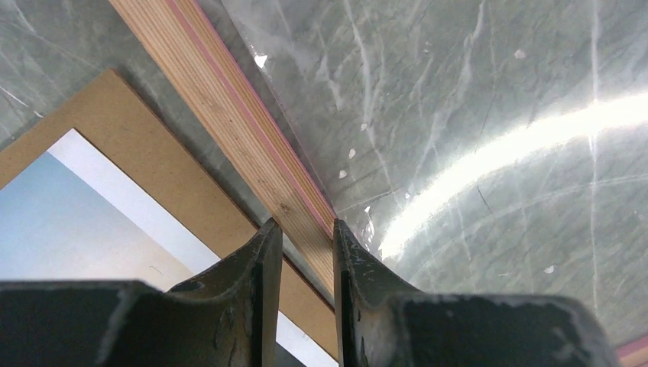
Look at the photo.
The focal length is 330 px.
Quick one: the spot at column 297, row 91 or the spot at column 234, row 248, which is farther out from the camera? spot at column 234, row 248
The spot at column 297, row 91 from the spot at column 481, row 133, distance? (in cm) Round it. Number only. 9
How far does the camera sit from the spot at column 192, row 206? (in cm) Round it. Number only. 15
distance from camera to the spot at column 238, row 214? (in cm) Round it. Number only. 15
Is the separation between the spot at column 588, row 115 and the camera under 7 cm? no
